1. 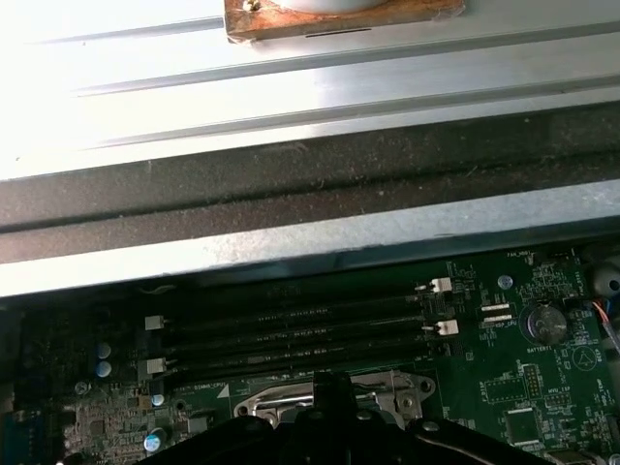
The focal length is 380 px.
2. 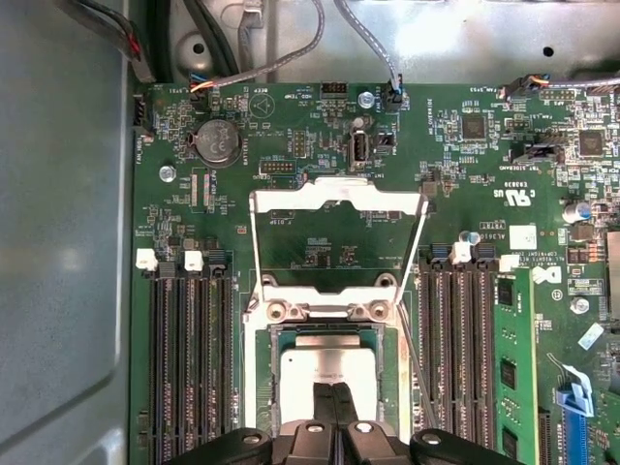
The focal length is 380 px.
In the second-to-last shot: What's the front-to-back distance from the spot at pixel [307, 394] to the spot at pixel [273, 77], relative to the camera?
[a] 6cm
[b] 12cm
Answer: [a]
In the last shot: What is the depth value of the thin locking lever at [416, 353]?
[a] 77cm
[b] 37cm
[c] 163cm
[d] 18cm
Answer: [d]
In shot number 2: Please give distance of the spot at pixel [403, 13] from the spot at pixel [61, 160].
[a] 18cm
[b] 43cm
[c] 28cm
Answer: [a]
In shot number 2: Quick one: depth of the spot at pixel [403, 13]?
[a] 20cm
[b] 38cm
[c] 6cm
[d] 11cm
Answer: [a]
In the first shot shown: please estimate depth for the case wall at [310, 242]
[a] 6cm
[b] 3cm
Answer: [a]
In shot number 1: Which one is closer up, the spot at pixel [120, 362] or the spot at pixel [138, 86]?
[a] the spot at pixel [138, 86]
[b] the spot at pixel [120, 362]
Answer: [b]
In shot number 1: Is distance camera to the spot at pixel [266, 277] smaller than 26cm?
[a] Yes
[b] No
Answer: [a]
